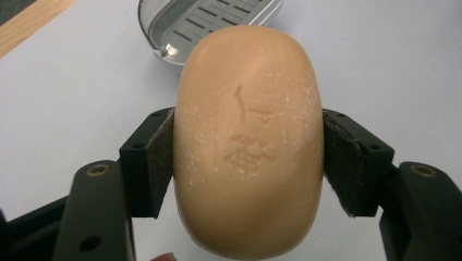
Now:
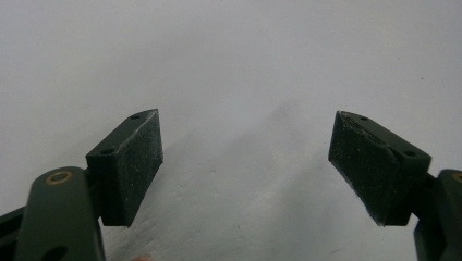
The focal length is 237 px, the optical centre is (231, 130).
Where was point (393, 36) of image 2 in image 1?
hidden
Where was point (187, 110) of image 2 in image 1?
out of view
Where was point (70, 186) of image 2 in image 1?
on the gripper
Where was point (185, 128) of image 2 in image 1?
out of view
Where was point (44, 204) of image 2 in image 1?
on the gripper
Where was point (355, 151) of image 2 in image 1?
on the gripper
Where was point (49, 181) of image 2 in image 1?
on the gripper
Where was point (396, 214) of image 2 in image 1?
on the gripper
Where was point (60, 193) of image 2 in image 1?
on the gripper
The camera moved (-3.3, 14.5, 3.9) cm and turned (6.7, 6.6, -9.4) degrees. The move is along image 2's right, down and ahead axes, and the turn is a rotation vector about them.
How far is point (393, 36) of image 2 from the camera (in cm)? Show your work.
Match in image 1: hidden, so can't triangulate
Estimated depth ~ 17.1 cm
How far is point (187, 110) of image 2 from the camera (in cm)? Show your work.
Match in image 1: out of view, so can't triangulate
Estimated depth ~ 13.0 cm
